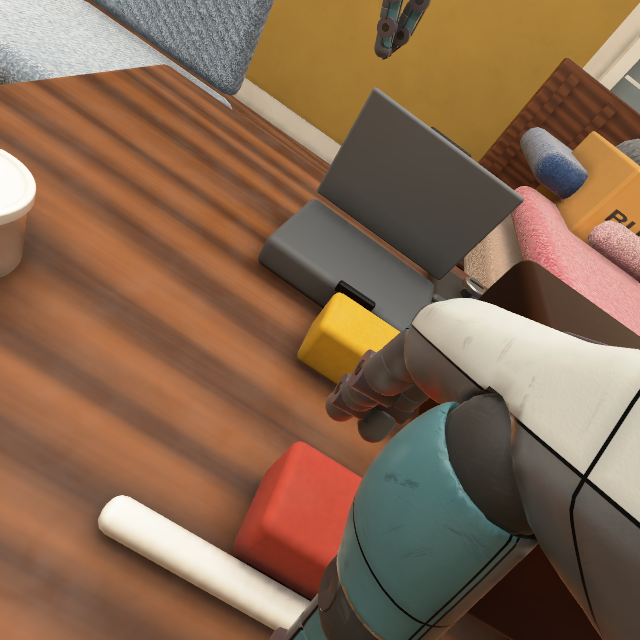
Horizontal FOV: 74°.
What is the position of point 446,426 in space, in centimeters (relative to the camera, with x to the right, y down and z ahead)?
(2.9, 2.5, 9.7)

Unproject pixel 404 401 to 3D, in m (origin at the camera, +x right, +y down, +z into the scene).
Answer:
(0.047, 0.045, 0.234)

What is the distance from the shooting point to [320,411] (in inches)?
15.92

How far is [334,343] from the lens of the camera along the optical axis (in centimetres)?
40.2

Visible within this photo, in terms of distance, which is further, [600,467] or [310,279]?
[310,279]

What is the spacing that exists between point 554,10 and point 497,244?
159.4 centimetres

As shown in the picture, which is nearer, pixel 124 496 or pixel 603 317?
pixel 124 496

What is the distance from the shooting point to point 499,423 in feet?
0.289

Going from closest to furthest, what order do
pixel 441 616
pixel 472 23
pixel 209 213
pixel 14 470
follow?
pixel 441 616 → pixel 14 470 → pixel 209 213 → pixel 472 23

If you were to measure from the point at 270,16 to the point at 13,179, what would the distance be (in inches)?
106.89

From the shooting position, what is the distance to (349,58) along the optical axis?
8.084 feet

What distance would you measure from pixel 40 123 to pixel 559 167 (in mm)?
1488

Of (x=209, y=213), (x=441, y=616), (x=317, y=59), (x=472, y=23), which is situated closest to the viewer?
(x=441, y=616)

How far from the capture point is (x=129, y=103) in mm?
599

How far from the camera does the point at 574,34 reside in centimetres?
213.8

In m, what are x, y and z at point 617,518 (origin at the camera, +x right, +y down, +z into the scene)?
(0.043, 0.029, 0.062)

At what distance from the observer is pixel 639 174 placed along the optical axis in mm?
1190

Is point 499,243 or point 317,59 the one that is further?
point 317,59

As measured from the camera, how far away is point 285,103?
106.20 inches

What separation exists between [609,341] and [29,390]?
1.578 ft

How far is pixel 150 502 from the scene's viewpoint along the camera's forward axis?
0.916ft

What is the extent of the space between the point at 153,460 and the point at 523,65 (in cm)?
273.3

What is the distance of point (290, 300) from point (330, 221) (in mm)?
145
